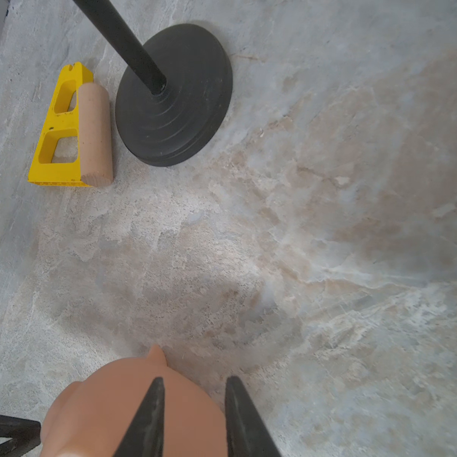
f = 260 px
Distance, please: fingertips to the black stand @ x=174, y=91.
Options: 0.22 meters | 0.81 meters | 0.11 meters | 0.42 meters
-> 0.22 meters
Estimate how far the wooden cylinder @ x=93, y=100 sits to the left or right of the gripper tips.
Options: right 0.10 meters | left 0.10 meters
-> left 0.10 meters
wrist cam: the wooden cylinder above or below the jaws' center line, how far
Options: down 0.09 meters | up 0.09 meters
-> up 0.09 meters
How far in front of the tool tip does the wooden cylinder sit along the tool axis, ignoring sideways offset?
Options: 0.14 meters | 0.23 meters | 0.38 meters
-> 0.23 meters
